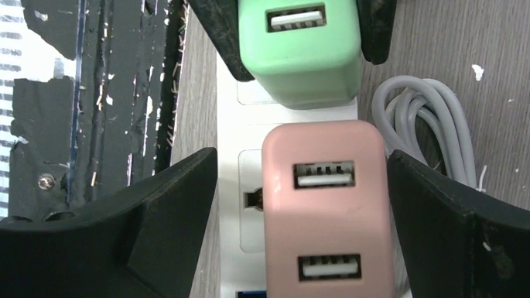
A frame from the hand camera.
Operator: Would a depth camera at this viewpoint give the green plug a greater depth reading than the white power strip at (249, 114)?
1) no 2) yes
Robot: 1
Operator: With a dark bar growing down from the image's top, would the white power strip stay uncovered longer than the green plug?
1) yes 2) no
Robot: 1
